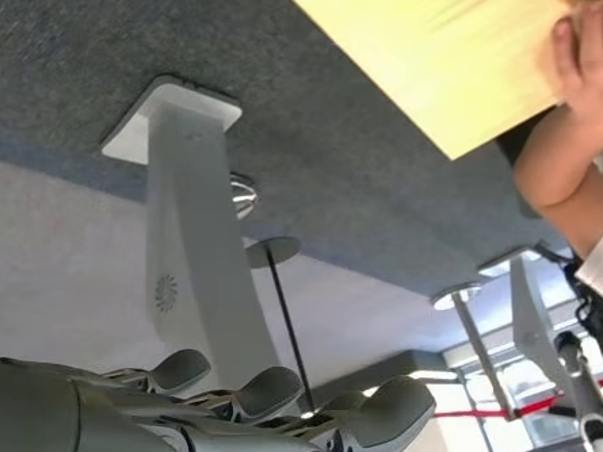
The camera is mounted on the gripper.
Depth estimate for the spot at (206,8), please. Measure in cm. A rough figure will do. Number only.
133

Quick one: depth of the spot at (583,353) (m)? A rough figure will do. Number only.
1.95

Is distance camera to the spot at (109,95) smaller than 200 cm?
Yes

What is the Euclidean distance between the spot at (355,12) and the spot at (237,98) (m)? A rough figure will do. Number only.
1.26

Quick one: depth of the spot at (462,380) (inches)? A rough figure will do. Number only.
232

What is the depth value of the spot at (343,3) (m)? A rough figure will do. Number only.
0.42

